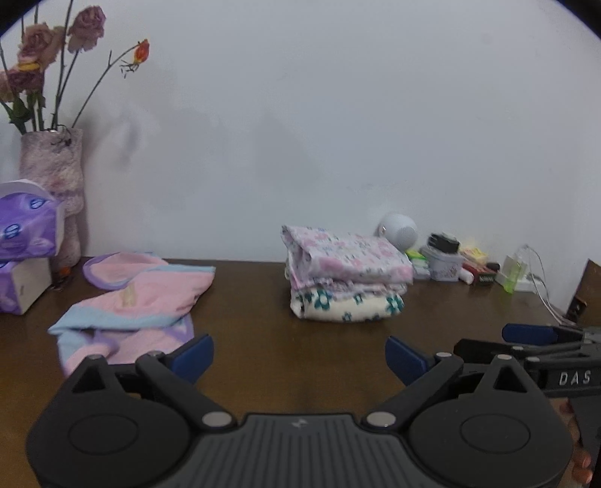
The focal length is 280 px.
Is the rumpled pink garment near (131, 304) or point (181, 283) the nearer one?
the rumpled pink garment near (131, 304)
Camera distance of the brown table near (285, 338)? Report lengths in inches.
12.7 inches
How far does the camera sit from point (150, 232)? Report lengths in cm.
46.5 centimetres
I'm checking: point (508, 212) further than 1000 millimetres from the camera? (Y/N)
N
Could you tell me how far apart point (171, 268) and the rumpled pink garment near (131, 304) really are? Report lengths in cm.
10.1 centimetres
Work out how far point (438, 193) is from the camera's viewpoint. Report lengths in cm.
59.8 centimetres
